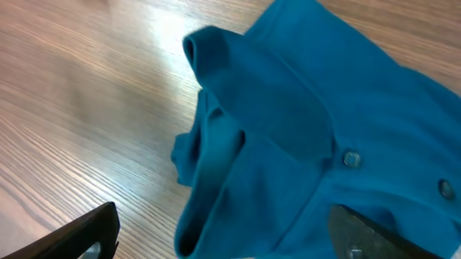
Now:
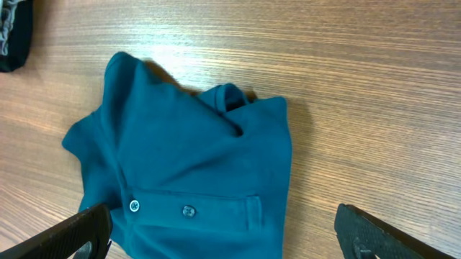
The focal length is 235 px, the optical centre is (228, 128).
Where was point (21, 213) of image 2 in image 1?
[32, 163]
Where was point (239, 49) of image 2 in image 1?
[412, 34]
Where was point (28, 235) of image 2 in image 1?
[35, 193]
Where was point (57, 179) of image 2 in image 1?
[97, 134]
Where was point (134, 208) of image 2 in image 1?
moved
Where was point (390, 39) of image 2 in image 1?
out of view
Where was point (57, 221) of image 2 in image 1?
[83, 184]
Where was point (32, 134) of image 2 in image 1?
[73, 71]
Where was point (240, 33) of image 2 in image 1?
[421, 15]
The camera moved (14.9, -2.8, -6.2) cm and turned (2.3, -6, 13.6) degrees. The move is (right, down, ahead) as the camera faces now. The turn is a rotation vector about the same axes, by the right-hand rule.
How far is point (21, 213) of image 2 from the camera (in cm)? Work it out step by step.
In image 1: (32, 163)
Lens distortion: small
Corrected for the turn = (32, 163) rotated by (-2.3, 6, -13.6) degrees = (82, 209)
Shift in x = 82 - 21 = 61 px
Pixels from centre = 82 - 228 = -146 px
Depth = (focal length * move right - pixels from centre * move ahead) / shift = (235 * 14.9 - (-146) * (-6.2)) / 61 = (3501.5 - 905.2) / 61 = 2596.3 / 61 = 42.6 cm
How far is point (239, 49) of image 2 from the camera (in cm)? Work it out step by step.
In image 1: (412, 34)
Lens distortion: small
Corrected for the turn = (412, 34) rotated by (-2.3, 6, -13.6) degrees = (422, -9)
Shift in x = 422 - 239 = 183 px
Pixels from centre = 422 - 228 = 194 px
Depth = (focal length * move right - pixels from centre * move ahead) / shift = (235 * 14.9 - 194 * (-6.2)) / 183 = (3501.5 - (-1202.8)) / 183 = 4704.3 / 183 = 25.7 cm
